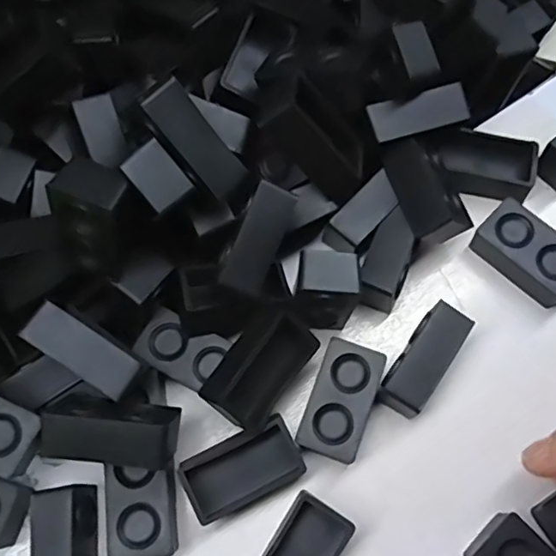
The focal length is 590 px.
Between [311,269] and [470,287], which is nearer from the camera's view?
[311,269]

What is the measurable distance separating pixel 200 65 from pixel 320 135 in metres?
0.07

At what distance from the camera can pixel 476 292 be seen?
24.6 centimetres

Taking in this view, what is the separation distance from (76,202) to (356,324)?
12.1cm

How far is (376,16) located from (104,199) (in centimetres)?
15.6

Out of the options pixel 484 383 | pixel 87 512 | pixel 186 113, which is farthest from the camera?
pixel 484 383

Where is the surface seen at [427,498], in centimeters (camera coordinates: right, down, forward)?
(5.6, 8.2, 22.0)

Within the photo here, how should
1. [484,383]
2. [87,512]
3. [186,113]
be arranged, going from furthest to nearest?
[484,383]
[87,512]
[186,113]

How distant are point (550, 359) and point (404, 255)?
0.07 meters

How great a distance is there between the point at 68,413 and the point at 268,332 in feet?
0.24

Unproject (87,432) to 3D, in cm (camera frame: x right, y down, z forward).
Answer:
(-6.2, 5.0, 19.3)

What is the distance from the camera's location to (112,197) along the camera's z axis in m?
0.18

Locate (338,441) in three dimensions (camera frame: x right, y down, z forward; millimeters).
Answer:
(22, 59, 214)

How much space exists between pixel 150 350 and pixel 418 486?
0.372 ft

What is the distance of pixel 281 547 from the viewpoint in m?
0.21

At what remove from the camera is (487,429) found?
228 millimetres

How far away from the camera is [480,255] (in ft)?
0.82

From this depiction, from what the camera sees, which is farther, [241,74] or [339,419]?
[241,74]

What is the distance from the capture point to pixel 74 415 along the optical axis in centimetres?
19.5

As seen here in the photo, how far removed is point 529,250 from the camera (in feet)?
0.76

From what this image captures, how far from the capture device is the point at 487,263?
25.0 centimetres

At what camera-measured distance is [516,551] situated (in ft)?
0.65

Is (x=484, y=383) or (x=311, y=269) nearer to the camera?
(x=311, y=269)
